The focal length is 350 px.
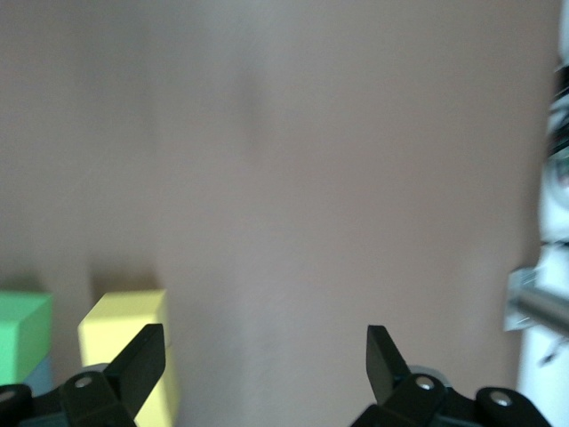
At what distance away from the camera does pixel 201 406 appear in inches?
15.43

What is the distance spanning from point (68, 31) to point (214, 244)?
0.237 metres

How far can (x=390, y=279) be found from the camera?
0.412 m

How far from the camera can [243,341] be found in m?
0.389

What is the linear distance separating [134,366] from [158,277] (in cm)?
25.0

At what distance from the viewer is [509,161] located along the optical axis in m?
0.416

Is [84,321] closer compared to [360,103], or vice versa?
[84,321]

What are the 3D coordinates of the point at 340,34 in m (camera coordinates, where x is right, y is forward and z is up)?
(0.056, 0.356, 0.190)

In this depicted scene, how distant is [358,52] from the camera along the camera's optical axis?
1.188 feet

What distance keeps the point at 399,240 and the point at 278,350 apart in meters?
0.191

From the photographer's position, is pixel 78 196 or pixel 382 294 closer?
pixel 78 196

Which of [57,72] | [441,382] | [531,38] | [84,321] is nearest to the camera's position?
[441,382]

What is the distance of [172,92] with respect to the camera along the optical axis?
0.334 m

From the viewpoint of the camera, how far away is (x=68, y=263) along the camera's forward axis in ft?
1.116

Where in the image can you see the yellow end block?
[125, 342]

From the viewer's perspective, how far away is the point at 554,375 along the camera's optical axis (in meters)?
0.454

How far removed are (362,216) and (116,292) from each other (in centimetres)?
27.5

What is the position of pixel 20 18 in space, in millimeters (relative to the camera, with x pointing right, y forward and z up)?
(-233, 300, 174)
